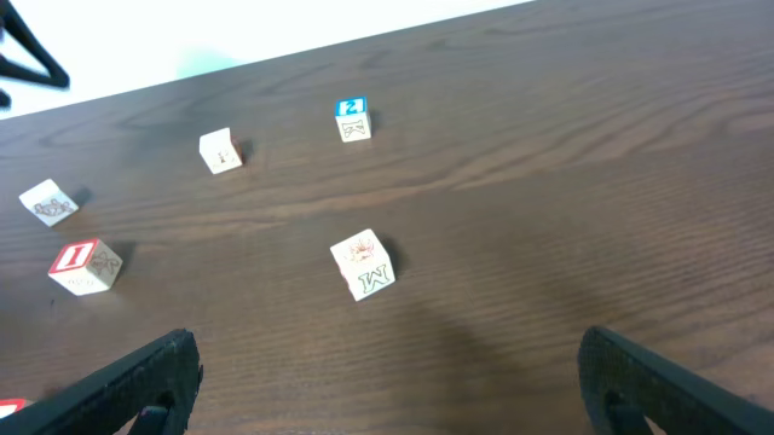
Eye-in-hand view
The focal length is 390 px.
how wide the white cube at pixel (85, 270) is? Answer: about 2 inches
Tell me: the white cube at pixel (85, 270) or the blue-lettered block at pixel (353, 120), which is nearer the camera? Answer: the white cube
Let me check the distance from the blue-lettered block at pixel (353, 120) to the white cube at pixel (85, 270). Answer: about 10 inches
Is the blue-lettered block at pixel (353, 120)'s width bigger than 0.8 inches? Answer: yes
